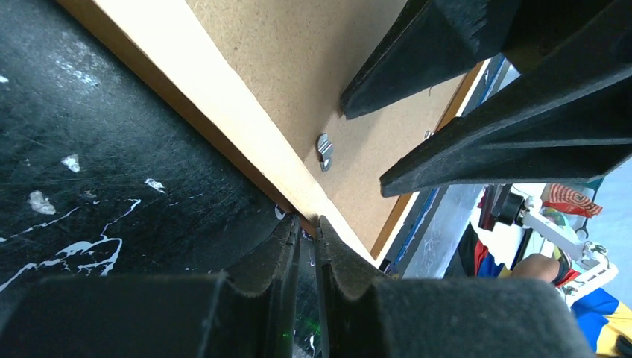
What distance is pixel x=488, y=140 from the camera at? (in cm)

Around 10.5 cm

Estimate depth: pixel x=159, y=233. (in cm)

Around 10.8 cm

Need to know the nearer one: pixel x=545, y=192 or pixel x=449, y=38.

Pixel x=449, y=38

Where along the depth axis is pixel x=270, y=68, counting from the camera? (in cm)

Around 10.8 cm

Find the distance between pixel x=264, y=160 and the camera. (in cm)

Around 10.5 cm

